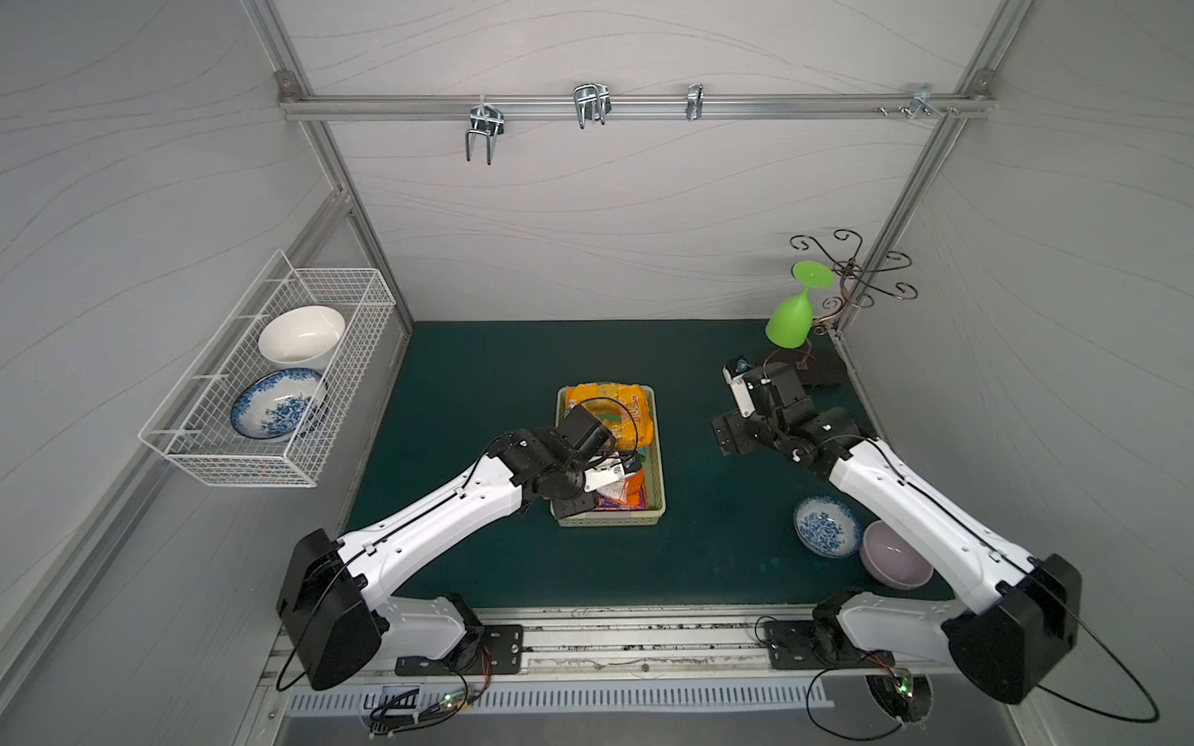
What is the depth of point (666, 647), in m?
0.76
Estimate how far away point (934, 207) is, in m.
0.95
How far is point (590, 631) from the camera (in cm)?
77.8
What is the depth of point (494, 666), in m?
0.73
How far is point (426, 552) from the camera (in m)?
0.45
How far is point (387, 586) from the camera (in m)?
0.43
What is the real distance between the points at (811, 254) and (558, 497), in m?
0.72
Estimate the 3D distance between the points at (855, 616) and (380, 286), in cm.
89.7
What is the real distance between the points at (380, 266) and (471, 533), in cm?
81.7
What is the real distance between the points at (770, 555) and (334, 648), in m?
0.71
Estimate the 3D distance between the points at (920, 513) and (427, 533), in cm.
50.3
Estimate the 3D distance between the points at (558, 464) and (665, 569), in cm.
42.2
